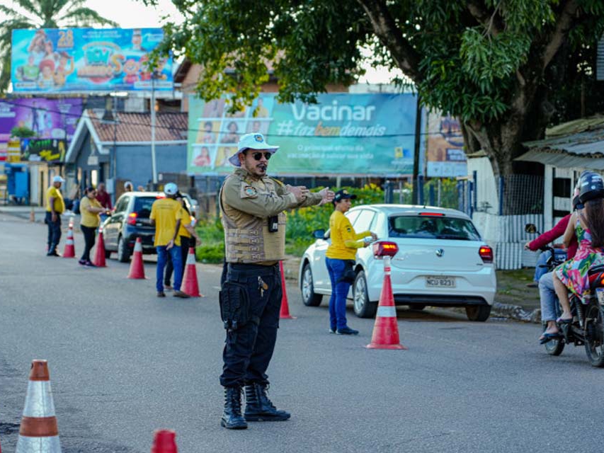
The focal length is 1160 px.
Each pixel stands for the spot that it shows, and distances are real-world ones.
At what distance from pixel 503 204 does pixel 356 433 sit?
51.6 ft

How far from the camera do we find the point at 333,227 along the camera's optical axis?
13236 millimetres

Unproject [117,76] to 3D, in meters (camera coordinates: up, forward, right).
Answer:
(8.72, 67.15, -10.71)

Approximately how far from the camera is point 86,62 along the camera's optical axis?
66.3m

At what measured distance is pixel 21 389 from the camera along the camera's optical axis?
883 cm

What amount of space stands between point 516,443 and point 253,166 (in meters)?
2.43

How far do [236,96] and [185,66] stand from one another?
3495 cm

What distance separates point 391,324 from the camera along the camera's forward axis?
11722 mm

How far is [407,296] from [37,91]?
54.9 metres

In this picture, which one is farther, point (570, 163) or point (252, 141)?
point (570, 163)

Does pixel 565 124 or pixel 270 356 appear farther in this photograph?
pixel 565 124

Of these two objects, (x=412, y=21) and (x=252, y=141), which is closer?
(x=252, y=141)

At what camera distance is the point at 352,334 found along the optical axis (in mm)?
12932

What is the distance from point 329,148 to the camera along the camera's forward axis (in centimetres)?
4622

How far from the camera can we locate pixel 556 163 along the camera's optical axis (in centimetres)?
1903

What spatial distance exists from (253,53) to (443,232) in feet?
40.1

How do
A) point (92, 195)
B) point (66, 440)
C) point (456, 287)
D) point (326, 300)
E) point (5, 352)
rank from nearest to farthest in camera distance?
point (66, 440) → point (5, 352) → point (456, 287) → point (326, 300) → point (92, 195)

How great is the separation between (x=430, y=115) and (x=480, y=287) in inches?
1447

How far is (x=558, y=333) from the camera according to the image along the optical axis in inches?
432

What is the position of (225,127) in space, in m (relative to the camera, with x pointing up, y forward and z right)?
(4.05, 47.49, -3.13)

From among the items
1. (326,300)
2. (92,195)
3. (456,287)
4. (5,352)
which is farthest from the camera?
(92,195)

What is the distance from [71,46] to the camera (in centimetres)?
6532

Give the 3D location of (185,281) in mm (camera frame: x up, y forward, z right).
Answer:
(-838, 17696, -1773)
